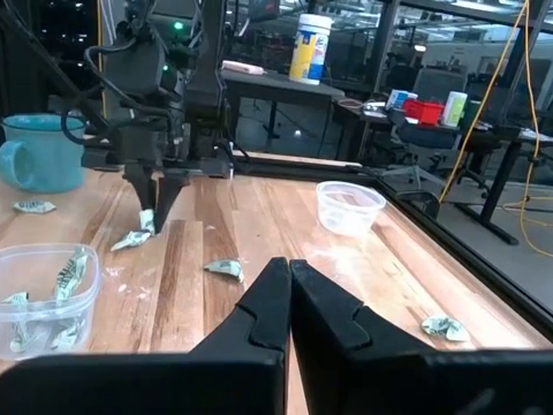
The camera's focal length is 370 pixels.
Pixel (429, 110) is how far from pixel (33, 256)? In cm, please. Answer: 272.5
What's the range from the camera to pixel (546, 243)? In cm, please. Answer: 311.2
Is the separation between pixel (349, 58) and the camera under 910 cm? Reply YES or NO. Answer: YES
